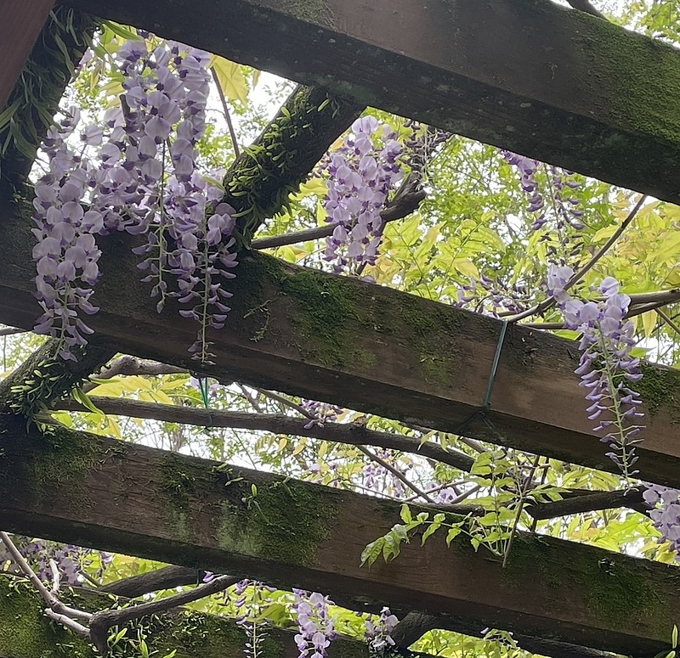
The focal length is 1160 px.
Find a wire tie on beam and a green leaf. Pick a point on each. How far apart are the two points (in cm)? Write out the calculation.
Wire tie on beam: at (488, 386), depth ≈ 124.1 cm
Green leaf: at (230, 79), depth ≈ 117.5 cm
Offset in the image plane ≈ 41.6 cm
Depth offset = 124.1 - 117.5 = 6.6 cm
Total distance = √(offset in the image plane² + depth offset²) = √(41.6² + 6.6²) = 42.1 cm
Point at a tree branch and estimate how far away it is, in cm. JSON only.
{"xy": [275, 426], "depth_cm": 151.5}
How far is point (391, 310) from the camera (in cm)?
123.6
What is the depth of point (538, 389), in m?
1.265
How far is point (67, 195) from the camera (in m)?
1.089
